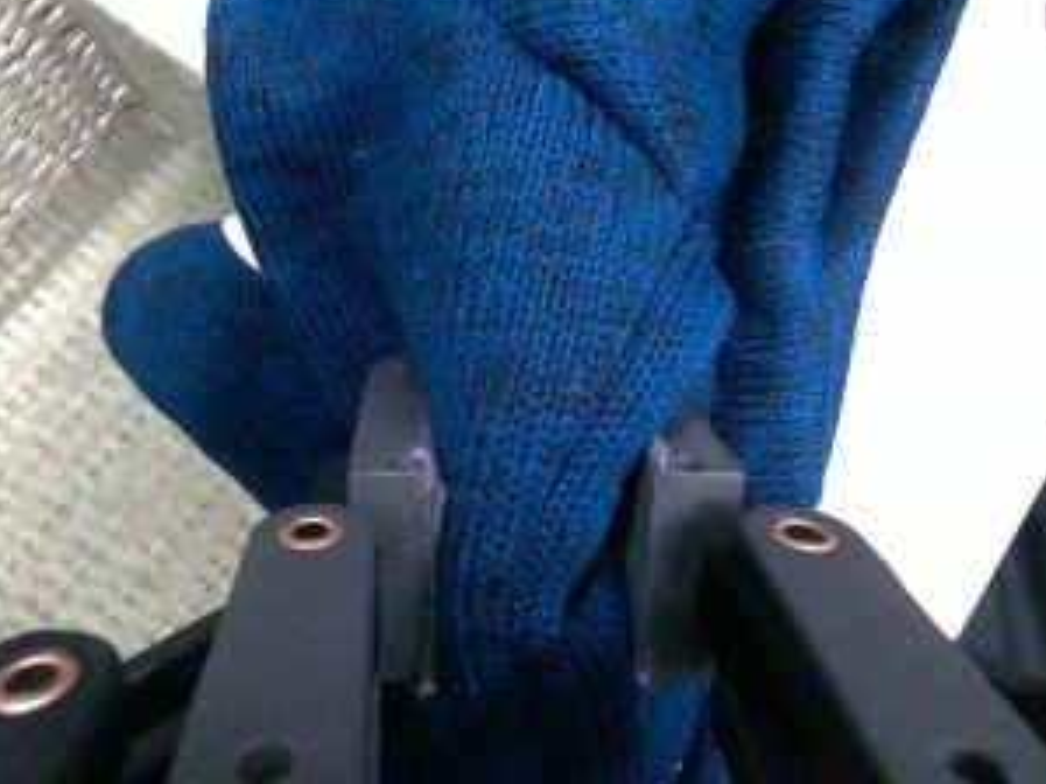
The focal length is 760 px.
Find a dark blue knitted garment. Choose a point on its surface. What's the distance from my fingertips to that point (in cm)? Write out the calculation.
Where the fingertips would meet: at (509, 414), depth ≈ 11.4 cm
Dark blue knitted garment: at (564, 141), depth ≈ 8.3 cm
Ahead = object depth - fingertip depth = 8.3 - 11.4 = -3.1 cm
Right of the fingertips ≈ 0.4 cm
Down from the fingertips ≈ -3.2 cm
Total distance = √(ahead² + right² + down²) = √((-3.1)² + 0.4² + (-3.2)²) = 4.5 cm
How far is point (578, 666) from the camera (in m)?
0.08
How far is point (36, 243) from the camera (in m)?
0.37
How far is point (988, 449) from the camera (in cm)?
36.0
